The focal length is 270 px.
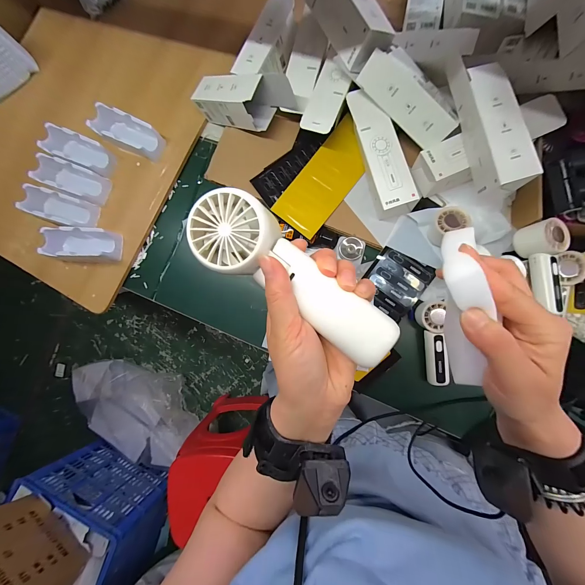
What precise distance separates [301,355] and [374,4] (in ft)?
2.01

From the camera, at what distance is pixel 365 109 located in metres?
0.49

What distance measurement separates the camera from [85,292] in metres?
0.65

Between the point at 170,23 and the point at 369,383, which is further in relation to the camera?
the point at 170,23

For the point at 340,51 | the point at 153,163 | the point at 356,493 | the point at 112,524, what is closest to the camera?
the point at 356,493

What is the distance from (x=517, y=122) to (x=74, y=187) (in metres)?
0.94

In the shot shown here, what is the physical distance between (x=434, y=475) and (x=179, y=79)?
953mm

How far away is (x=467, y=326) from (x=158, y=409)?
1.34 metres

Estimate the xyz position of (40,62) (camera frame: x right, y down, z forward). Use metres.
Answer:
(-0.672, -0.611, 0.712)

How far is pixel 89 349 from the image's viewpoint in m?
1.39

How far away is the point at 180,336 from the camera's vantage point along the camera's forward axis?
1342 millimetres

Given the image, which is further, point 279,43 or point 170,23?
point 170,23

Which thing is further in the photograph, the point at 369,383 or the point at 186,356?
the point at 186,356

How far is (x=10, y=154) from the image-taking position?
0.72m

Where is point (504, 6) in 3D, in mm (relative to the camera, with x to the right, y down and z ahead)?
(361, -487, 456)

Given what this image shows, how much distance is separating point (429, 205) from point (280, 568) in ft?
1.89

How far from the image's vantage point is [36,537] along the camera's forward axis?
835 millimetres

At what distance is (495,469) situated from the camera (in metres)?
0.20

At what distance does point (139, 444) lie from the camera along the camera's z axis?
124.4cm

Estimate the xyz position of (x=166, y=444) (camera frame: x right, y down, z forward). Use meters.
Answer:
(-0.584, 0.707, 1.241)

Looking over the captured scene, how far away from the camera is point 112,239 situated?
609 millimetres

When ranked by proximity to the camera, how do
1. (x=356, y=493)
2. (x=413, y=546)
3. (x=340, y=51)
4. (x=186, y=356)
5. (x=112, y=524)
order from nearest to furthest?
1. (x=413, y=546)
2. (x=356, y=493)
3. (x=340, y=51)
4. (x=112, y=524)
5. (x=186, y=356)

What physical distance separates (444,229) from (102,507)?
1.45 metres
